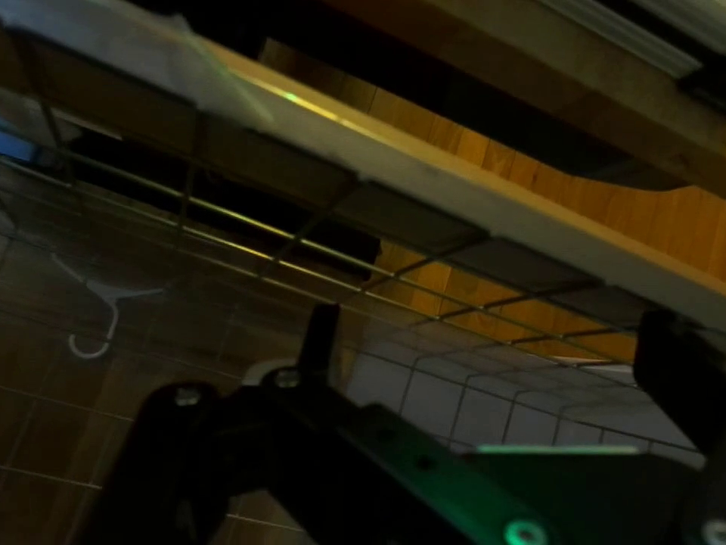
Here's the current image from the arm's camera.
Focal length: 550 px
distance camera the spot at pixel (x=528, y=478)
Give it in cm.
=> 9.0 centimeters or so.
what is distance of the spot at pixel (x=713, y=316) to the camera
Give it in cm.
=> The camera is 16.2 centimeters from the spot at pixel (x=713, y=316).
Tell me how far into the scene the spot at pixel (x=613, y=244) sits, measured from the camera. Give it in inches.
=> 6.0 inches, roughly.
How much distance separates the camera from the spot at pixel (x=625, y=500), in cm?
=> Around 8.5 centimeters.
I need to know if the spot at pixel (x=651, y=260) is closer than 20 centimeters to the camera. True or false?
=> true
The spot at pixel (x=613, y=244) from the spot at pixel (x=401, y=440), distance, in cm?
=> It's about 9.5 centimeters.
